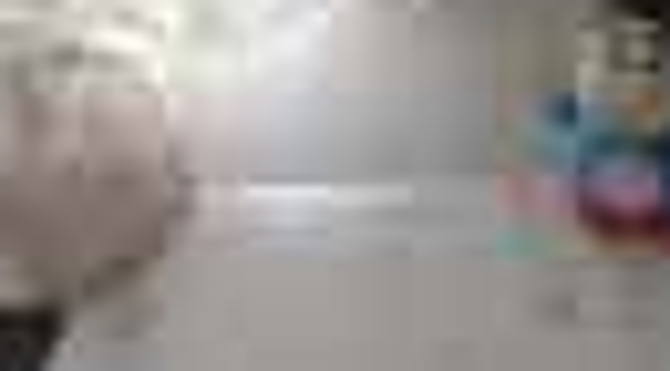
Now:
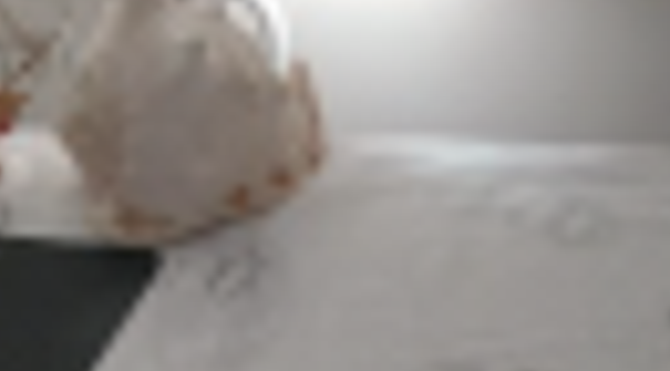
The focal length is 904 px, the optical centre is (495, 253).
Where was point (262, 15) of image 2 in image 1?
[146, 76]
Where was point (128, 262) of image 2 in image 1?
[42, 322]
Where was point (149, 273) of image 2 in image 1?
[58, 330]
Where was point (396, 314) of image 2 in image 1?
[237, 354]
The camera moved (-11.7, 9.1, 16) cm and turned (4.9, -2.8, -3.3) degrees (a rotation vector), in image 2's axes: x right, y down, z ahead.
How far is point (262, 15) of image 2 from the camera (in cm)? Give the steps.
In image 1: (146, 76)
Lens distortion: too large to triangulate
Depth ≈ 88.9 cm
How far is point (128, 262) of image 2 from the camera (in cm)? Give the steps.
In image 1: (42, 322)
Lens distortion: too large to triangulate
Depth ≈ 55.5 cm
